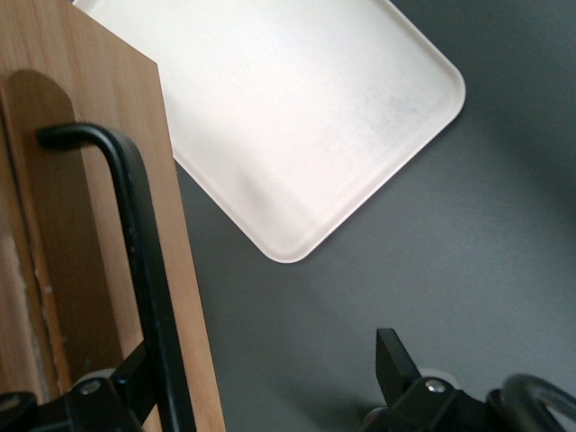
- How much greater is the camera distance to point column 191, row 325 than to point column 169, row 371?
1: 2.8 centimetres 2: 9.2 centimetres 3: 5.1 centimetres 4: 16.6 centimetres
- 2
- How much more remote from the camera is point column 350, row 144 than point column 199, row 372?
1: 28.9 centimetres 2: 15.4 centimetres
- 2
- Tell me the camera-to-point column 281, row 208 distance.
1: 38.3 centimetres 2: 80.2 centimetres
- 1
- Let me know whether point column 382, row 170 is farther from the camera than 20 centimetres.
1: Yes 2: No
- 1
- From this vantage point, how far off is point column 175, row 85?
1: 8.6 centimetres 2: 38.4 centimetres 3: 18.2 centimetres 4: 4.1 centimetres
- 2
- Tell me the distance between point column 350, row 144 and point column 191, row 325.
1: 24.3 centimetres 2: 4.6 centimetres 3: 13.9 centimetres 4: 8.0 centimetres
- 1
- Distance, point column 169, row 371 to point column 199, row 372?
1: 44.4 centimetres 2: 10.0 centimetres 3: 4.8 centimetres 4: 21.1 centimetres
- 2
